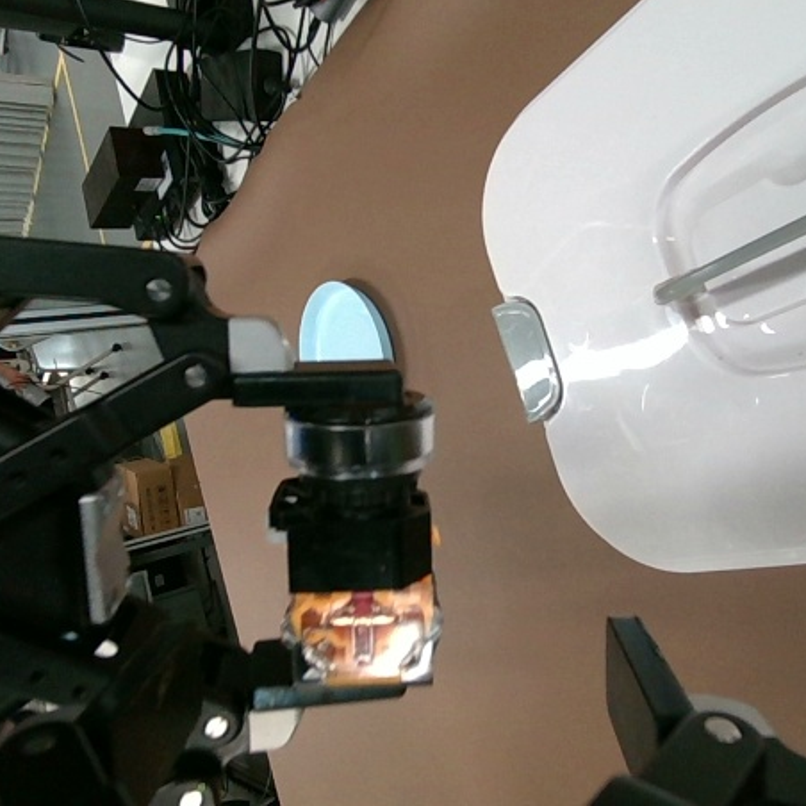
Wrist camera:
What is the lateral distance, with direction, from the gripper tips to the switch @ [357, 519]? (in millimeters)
Around 14 mm left.
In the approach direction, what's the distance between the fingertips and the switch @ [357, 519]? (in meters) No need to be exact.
Still 0.03 m.
